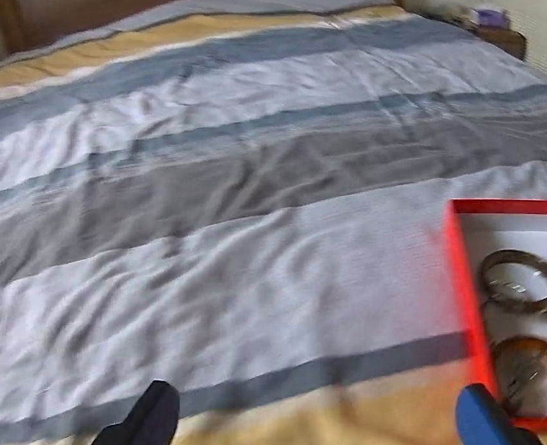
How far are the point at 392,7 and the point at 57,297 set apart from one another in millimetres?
1455

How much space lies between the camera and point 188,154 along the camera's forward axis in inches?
21.56

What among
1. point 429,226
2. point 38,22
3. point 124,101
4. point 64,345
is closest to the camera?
point 64,345

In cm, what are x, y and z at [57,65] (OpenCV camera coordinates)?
(-77.4, -57.9, 119.2)

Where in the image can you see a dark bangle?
(522, 284)

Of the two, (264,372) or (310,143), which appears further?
(310,143)

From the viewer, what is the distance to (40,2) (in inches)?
54.66

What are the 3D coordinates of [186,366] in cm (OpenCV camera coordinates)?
(-6.6, 10.5, 27.9)

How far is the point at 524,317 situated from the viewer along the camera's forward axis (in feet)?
0.874

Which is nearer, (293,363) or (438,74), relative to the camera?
(293,363)

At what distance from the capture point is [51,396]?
26.8 cm

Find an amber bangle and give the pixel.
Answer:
(540, 374)

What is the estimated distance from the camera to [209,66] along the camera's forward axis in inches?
35.64

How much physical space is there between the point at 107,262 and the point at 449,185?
1.213 ft

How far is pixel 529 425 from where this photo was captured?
0.183 metres

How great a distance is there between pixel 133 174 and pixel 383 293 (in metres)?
0.376

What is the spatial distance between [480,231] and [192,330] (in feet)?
0.899

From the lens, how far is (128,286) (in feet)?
1.157

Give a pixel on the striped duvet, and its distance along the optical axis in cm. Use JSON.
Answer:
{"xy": [180, 200], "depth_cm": 45.5}

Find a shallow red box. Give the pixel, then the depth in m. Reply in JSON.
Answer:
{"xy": [534, 206], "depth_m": 0.316}

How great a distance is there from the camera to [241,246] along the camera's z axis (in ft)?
1.241
